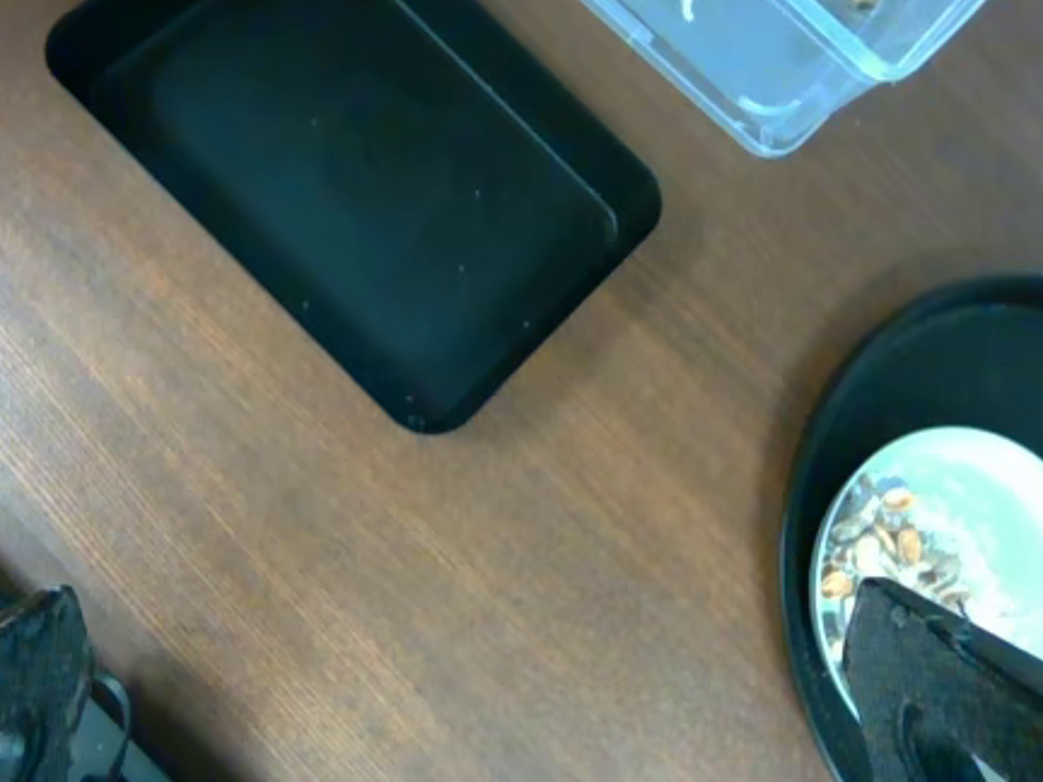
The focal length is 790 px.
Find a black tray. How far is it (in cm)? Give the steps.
Pixel: (421, 194)
Edge pixels: (229, 253), (476, 5)
Span in pixels = √((476 − 229)² + (253 − 5)²) = 350 px
Real span ≈ 19.1 cm
Depth = focal length × real span ÷ span in pixels = 790 × 19.1 ÷ 350 = 43.1 cm
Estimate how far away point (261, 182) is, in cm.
40.6
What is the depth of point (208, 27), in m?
0.417
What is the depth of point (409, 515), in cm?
38.8
